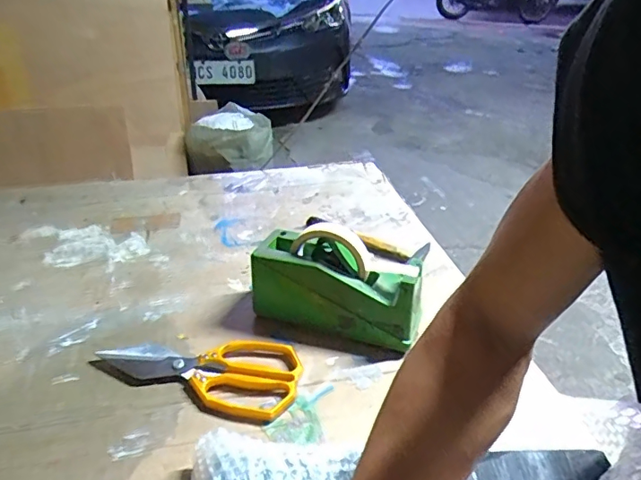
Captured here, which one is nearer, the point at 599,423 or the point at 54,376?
the point at 599,423

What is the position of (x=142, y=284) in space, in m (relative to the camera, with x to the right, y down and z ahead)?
(-0.246, 0.062, 0.709)

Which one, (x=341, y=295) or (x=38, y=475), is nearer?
(x=38, y=475)

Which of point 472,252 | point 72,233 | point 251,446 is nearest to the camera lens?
point 251,446

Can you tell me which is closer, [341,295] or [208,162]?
[341,295]

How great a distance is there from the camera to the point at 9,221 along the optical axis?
875 millimetres

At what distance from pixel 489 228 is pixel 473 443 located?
222.6 centimetres

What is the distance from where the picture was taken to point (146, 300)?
2.238 ft

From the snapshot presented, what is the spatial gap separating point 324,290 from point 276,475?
0.24 metres

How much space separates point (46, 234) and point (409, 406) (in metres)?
0.72

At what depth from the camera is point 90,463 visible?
1.549 feet

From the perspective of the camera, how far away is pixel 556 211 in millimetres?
281

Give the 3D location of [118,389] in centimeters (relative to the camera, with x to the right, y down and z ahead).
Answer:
(-21.4, 15.9, 54.4)

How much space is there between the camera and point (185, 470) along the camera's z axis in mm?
468

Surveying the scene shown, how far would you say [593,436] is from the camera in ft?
1.58

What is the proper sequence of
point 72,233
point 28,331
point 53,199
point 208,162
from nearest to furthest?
1. point 28,331
2. point 72,233
3. point 53,199
4. point 208,162

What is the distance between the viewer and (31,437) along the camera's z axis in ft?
1.63

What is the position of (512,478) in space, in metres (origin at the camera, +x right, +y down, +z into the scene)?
(0.155, 0.193, 0.413)

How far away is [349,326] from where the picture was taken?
609 millimetres

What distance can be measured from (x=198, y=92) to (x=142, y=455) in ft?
5.75

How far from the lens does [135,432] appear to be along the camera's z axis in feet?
1.65

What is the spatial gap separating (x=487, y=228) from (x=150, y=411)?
2157mm

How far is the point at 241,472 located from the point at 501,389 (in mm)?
211
